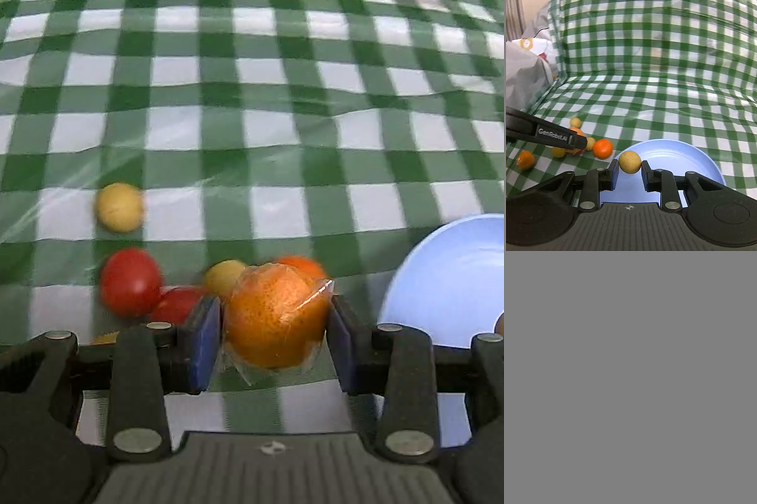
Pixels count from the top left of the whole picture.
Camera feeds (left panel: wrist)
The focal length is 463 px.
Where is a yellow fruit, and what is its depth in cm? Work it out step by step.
Pixel: (118, 206)
Edges: (119, 182), (119, 233)
Span in the image = 233 − 182 = 51 px
Real span ≈ 2.6 cm
Distance from the camera = focal length × real span ÷ span in the image = 463 × 2.6 ÷ 51 = 23.6 cm
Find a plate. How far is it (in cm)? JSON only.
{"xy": [476, 271], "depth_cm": 25.7}
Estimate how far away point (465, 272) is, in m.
0.254
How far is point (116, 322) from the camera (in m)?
0.210
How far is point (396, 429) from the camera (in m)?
0.062
